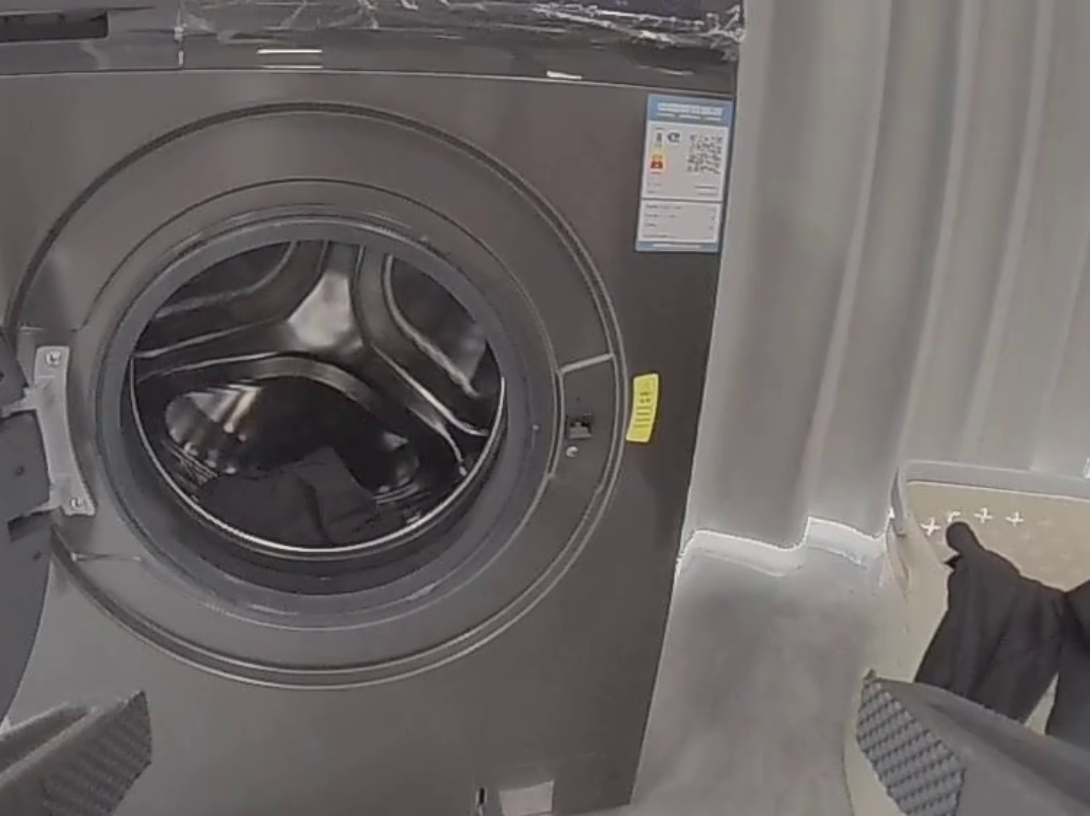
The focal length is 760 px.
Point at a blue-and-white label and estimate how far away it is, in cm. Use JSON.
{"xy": [686, 129], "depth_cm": 50.9}
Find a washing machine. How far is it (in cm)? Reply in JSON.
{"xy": [250, 362], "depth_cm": 78.2}
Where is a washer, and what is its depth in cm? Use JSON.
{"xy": [337, 192], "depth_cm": 48.8}
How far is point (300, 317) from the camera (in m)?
0.792
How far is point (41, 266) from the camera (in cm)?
46.2
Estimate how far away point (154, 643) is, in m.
0.549
